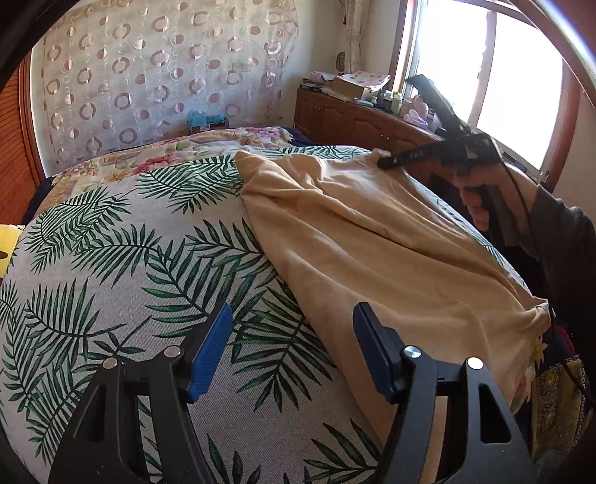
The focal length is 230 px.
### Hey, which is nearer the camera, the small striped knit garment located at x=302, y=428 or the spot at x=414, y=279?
Not in the image

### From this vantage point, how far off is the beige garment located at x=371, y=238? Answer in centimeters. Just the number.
19

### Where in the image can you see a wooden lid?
Not in view

